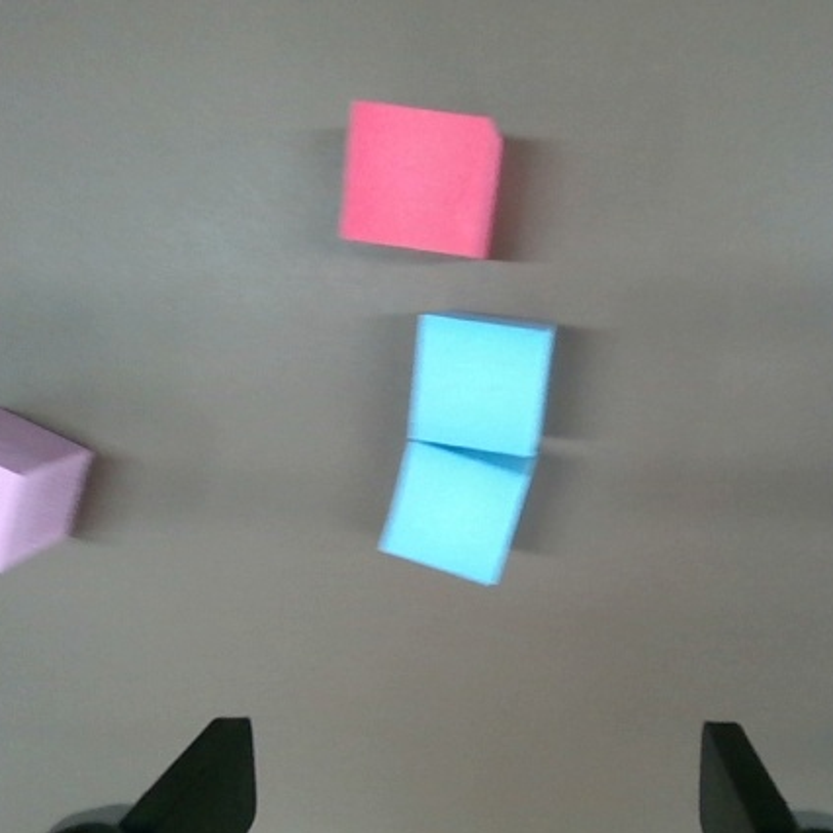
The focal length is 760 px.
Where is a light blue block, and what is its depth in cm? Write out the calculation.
Location: (454, 513)
Opposite edges: (396, 490), (517, 523)
Size in the image = √((517 - 396)² + (523 - 490)²) = 125 px
Actual size ≈ 6.2 cm
Distance from the camera = focal length × actual size / size in the image = 760 × 6.2 / 125 = 37.7 cm
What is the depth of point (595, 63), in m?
0.373
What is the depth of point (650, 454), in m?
0.423
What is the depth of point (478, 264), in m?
0.403
